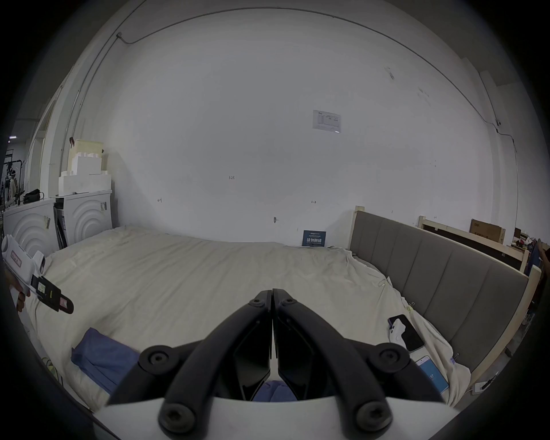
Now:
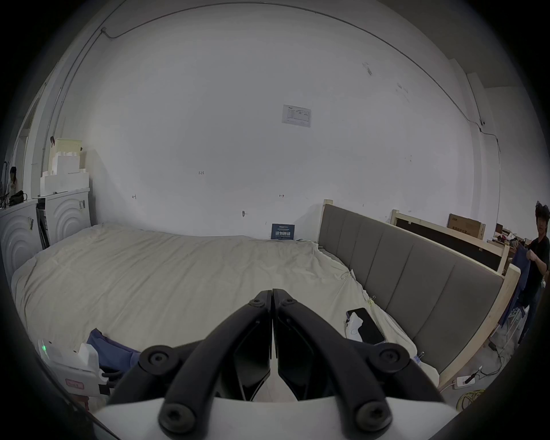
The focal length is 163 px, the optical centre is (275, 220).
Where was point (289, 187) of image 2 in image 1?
[321, 193]
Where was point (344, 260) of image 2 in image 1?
[380, 268]
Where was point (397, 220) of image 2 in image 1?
[424, 226]
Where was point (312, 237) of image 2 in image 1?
[343, 244]
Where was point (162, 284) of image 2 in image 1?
[197, 293]
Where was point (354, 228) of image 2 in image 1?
[390, 235]
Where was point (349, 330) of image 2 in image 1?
[394, 336]
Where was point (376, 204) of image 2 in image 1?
[404, 211]
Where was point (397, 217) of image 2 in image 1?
[424, 224]
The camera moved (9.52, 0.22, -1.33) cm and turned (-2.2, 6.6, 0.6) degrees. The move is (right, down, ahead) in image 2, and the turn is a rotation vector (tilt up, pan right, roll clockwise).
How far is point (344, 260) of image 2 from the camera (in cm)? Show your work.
In image 1: (380, 268)
Lens distortion: too large to triangulate
Depth ≈ 77.9 cm
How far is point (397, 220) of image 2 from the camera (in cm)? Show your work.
In image 1: (424, 226)
Lens distortion: too large to triangulate
Depth ≈ 132.4 cm
